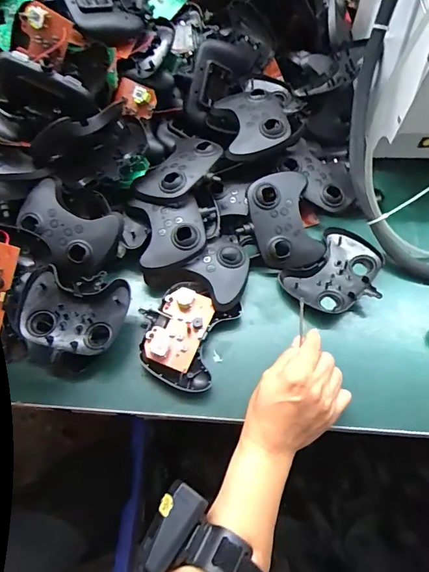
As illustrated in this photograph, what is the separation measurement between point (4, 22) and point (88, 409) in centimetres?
49.3

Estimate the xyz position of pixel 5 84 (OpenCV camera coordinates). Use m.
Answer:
(-0.244, -0.235, 0.474)

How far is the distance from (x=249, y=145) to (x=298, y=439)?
13.74 inches

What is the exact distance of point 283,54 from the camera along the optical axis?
0.604 m

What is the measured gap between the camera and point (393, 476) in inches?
29.52

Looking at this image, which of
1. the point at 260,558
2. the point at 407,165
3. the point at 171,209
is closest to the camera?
the point at 260,558

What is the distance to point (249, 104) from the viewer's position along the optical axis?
0.535 meters

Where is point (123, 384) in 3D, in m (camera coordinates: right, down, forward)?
(-0.100, 0.108, 0.448)

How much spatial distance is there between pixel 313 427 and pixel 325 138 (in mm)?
407

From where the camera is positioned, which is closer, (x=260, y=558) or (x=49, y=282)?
(x=260, y=558)

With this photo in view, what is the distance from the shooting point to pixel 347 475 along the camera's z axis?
75.7 cm

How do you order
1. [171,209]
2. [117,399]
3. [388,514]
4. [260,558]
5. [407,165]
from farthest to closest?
1. [388,514]
2. [407,165]
3. [171,209]
4. [117,399]
5. [260,558]

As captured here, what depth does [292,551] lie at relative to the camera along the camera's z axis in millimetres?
760

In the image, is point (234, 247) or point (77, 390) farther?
point (234, 247)

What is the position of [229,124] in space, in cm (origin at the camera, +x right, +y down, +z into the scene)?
(2.1, -22.3, 56.1)

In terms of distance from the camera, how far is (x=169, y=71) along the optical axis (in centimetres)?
53.2

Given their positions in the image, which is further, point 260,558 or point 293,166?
point 293,166

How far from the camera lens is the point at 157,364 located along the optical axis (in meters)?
0.437

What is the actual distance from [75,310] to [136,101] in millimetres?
279

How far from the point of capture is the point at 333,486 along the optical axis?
75.1 centimetres

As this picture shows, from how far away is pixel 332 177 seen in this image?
53.4cm

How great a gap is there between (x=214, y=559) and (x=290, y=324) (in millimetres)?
243

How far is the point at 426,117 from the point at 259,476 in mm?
444
